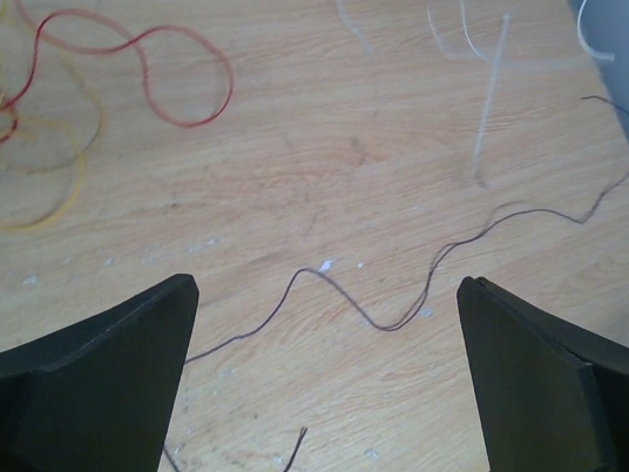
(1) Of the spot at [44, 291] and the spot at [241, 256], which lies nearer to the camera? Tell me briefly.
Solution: The spot at [44, 291], it seems.
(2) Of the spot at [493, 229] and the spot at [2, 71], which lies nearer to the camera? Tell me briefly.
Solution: The spot at [2, 71], it seems.
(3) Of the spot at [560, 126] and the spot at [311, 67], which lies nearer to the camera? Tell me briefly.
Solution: The spot at [311, 67], it seems.
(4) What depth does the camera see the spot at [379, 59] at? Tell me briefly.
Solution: That's 0.497 m.
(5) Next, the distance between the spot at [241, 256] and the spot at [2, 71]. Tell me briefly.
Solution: Roughly 0.229 m.
